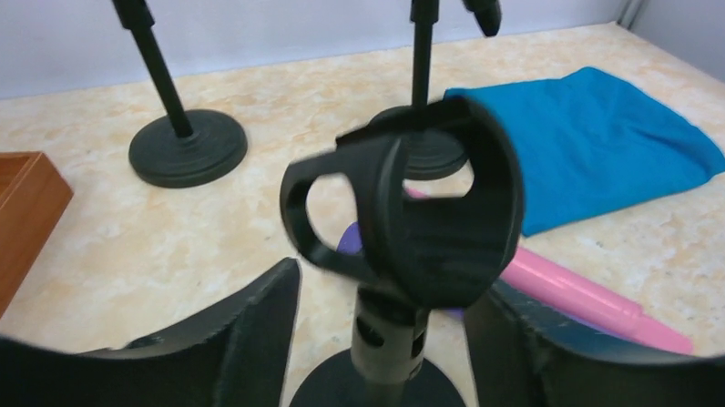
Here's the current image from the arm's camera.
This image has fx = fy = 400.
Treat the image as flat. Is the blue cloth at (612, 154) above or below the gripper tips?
above
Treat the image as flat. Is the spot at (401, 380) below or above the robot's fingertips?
below
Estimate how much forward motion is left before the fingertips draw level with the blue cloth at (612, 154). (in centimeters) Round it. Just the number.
22
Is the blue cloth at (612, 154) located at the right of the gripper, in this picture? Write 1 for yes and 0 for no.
1
